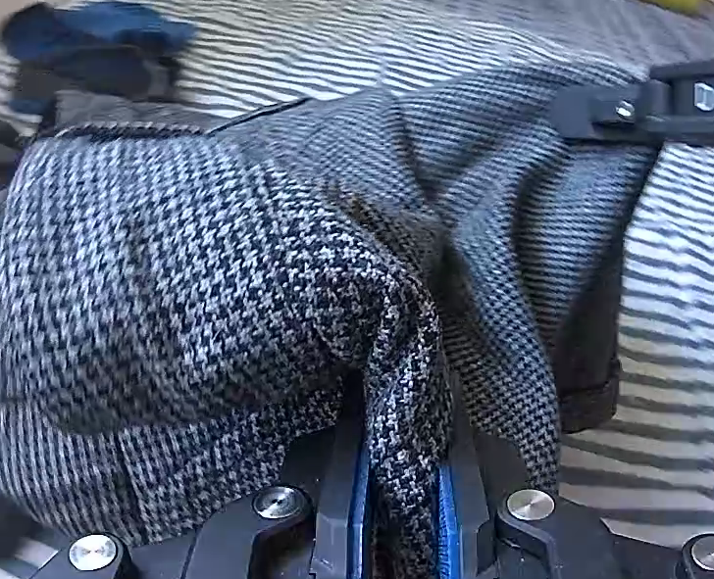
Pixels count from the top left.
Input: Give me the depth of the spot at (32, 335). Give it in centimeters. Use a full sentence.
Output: Relative to the camera, the spot at (32, 335) sits at a depth of 9 cm.
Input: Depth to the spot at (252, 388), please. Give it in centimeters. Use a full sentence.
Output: Relative to the camera, the spot at (252, 388) sits at a depth of 10 cm.
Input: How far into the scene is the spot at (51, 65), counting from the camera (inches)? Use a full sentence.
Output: The z-distance from the camera to the spot at (51, 65) is 18 in.
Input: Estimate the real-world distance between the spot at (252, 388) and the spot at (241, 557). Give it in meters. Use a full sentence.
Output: A straight line from the spot at (252, 388) to the spot at (241, 557) would be 0.03 m long.
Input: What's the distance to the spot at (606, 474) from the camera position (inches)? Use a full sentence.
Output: From where the picture was taken, the spot at (606, 474) is about 12 in away.
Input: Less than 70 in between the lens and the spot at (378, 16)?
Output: yes
